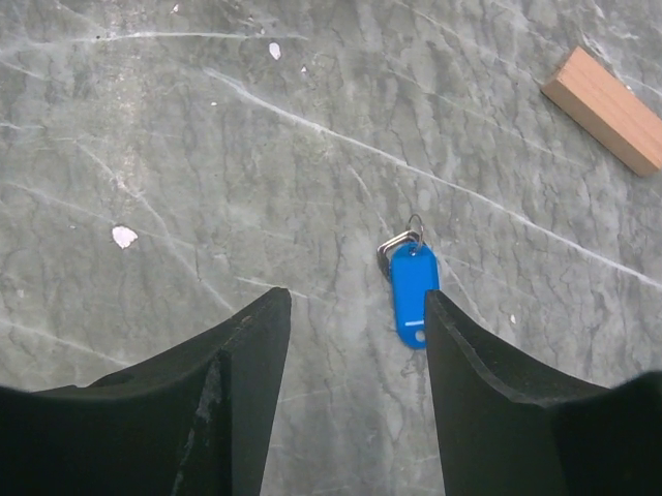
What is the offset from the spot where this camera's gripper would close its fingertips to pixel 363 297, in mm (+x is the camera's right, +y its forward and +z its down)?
(7, 57, 5)

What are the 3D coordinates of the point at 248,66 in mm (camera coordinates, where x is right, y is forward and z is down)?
(-37, 208, -83)

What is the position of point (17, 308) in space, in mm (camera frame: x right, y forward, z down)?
(-124, 188, 24)

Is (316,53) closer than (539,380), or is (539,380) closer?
(539,380)

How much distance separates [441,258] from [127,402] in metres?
0.175

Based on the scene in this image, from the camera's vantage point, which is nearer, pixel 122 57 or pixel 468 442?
pixel 468 442

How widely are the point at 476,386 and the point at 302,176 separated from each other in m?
0.151

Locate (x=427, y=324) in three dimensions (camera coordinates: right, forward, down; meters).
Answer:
(0.028, 0.128, 0.022)

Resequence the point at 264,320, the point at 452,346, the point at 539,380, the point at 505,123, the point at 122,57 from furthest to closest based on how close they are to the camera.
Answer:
the point at 505,123, the point at 122,57, the point at 264,320, the point at 452,346, the point at 539,380

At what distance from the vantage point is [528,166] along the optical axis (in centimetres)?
22.4

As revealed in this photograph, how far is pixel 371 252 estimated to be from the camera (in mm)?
209

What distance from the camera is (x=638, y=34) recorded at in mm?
240

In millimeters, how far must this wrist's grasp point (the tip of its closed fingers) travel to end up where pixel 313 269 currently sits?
58

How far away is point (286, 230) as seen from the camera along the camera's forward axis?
0.204 metres

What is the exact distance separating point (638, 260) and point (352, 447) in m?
0.180

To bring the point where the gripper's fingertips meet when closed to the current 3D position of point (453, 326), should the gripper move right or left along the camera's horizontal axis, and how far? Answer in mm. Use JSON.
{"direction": "right", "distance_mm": 22}

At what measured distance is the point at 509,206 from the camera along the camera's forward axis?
220 millimetres

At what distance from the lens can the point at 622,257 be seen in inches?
8.94

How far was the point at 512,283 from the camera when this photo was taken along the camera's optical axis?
8.55 inches

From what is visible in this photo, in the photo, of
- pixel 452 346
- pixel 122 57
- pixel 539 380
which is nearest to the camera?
pixel 539 380

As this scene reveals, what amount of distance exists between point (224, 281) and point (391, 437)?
10.3 cm

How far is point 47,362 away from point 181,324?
5.2 centimetres

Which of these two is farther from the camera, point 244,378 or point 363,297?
point 363,297

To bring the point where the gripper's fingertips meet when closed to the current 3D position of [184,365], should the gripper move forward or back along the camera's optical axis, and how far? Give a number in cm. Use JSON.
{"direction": "back", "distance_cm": 6.1}

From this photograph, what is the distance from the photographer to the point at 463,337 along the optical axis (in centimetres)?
9.9

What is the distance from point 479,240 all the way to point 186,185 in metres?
0.138

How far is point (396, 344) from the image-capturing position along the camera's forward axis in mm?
207
